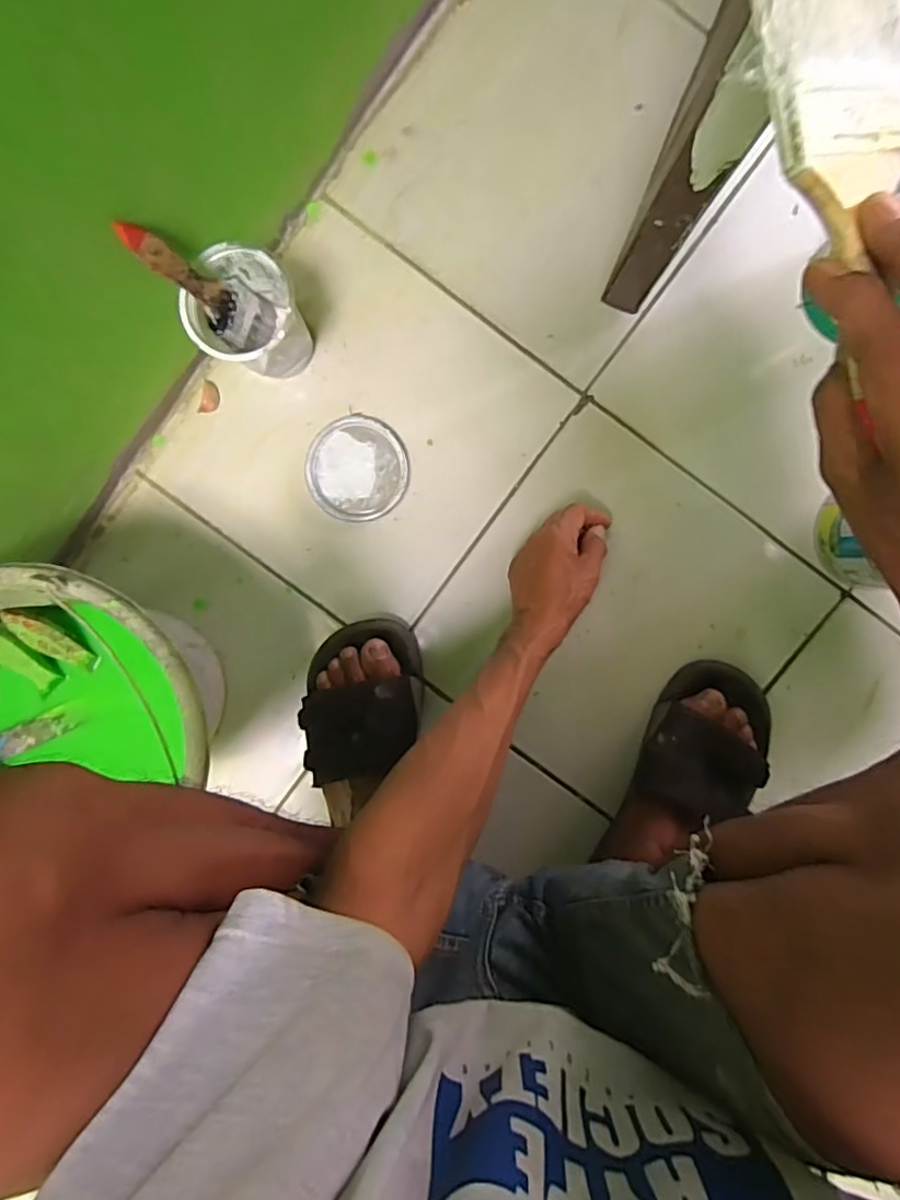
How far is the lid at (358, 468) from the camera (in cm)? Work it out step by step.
Edge pixels: (358, 414), (358, 522)
Real size: about 10.1 cm
Size in pixels = 522 - 414 = 108 px
Focal length: about 610 px
Distance = focal length * real size / size in pixels = 610 * 10.1 / 108 = 57.0 cm
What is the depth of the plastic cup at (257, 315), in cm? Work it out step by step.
Edge pixels: (179, 317), (303, 317)
Real size: about 10.6 cm
Size in pixels = 303 - 179 = 124 px
Distance = focal length * real size / size in pixels = 610 * 10.6 / 124 = 52.1 cm
